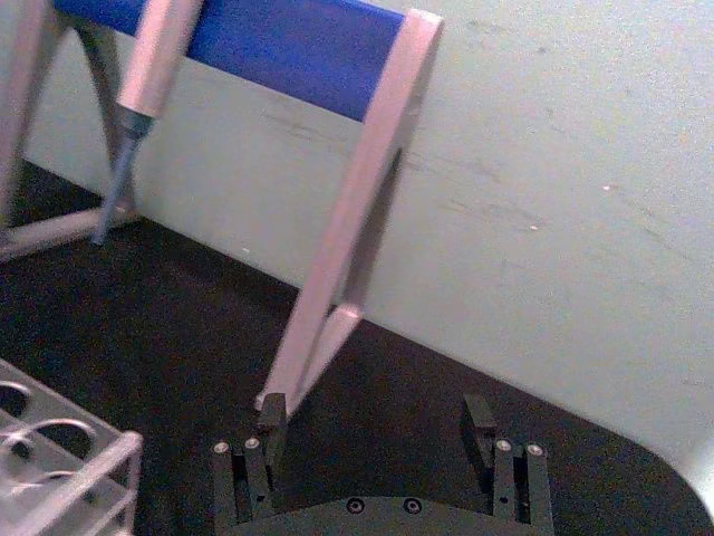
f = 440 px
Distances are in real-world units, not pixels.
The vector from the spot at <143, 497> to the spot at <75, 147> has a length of 44.5 centimeters.
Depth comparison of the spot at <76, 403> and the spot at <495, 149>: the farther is the spot at <495, 149>.
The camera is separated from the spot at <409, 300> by 43.5 centimeters.
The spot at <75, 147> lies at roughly 51.7 centimeters from the camera.
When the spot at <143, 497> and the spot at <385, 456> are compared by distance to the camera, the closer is the spot at <143, 497>.
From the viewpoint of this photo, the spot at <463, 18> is 34.5 centimeters away.
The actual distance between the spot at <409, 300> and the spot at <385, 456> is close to 16.6 centimeters.
